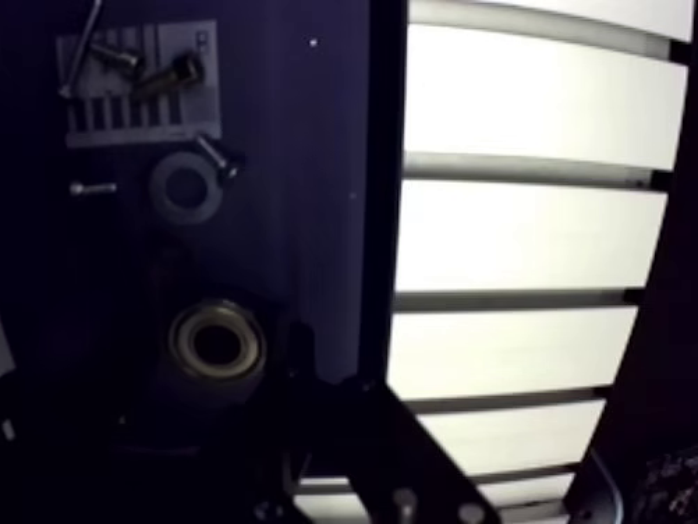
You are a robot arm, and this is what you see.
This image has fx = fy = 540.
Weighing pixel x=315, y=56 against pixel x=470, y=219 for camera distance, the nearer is pixel x=315, y=56.
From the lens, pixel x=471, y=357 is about 8.0 inches away.
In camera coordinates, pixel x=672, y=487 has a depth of 62.3 inches.
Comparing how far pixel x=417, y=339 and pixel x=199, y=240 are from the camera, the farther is pixel x=417, y=339.
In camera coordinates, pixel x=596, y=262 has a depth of 7.5 inches.
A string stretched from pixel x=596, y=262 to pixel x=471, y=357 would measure 2.4 inches.
